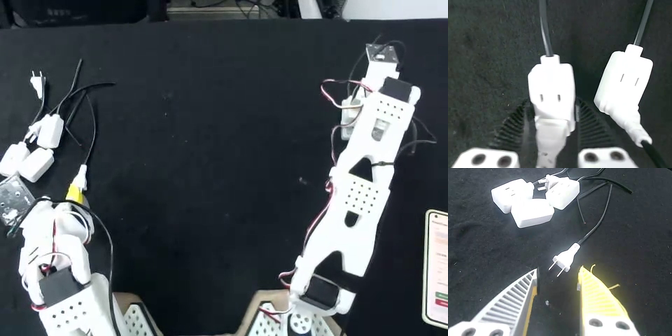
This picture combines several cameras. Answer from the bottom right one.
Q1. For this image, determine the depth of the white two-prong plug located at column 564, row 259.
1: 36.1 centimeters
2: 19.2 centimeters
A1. 2

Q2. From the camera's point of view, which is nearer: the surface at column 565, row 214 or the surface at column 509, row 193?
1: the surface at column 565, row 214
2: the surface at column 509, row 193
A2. 2

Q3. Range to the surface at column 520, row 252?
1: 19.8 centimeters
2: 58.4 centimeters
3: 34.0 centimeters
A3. 1

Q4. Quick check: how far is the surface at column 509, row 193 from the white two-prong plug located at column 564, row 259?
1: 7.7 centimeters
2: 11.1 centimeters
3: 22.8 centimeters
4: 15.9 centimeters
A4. 2

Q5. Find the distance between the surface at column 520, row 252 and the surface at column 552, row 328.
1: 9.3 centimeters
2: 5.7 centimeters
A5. 1

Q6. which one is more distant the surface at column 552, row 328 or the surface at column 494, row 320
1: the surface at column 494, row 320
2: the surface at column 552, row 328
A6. 2

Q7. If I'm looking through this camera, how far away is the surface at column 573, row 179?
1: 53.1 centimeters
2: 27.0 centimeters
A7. 2

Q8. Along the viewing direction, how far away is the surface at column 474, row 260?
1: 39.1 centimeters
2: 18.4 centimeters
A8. 2

